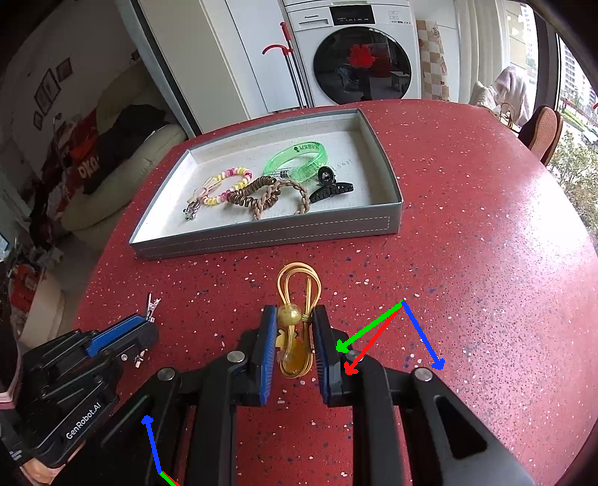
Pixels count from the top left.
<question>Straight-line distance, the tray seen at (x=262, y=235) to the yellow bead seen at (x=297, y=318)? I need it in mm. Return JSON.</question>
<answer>{"answer_mm": 97}</answer>
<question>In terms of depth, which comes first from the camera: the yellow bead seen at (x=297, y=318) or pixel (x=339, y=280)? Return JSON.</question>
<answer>{"answer": "yellow bead seen at (x=297, y=318)"}</answer>
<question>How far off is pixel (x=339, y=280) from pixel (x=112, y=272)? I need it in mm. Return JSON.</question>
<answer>{"answer_mm": 327}</answer>
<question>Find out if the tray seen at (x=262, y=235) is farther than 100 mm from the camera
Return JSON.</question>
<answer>{"answer": true}</answer>
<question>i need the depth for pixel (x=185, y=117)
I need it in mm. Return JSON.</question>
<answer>{"answer_mm": 876}</answer>
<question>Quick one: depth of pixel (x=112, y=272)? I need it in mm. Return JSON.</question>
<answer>{"answer_mm": 272}</answer>
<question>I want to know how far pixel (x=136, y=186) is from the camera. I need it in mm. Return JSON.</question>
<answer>{"answer_mm": 791}</answer>
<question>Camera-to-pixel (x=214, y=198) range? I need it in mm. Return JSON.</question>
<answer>{"answer_mm": 262}</answer>
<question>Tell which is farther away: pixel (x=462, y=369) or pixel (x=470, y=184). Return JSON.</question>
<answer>{"answer": "pixel (x=470, y=184)"}</answer>
